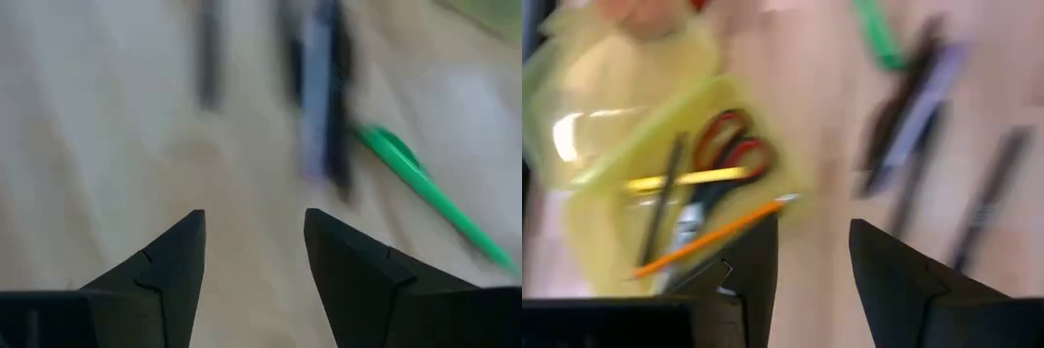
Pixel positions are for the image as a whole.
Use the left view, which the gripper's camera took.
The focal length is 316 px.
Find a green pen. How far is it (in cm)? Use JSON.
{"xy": [427, 189], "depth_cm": 21.4}
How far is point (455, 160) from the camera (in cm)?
21.8
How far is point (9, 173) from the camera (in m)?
0.197
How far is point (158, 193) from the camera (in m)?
0.202
